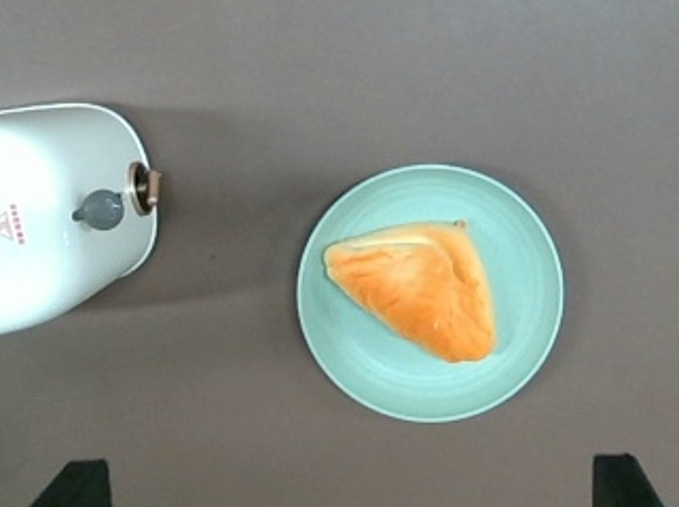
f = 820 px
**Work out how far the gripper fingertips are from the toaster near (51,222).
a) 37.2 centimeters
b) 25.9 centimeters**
a

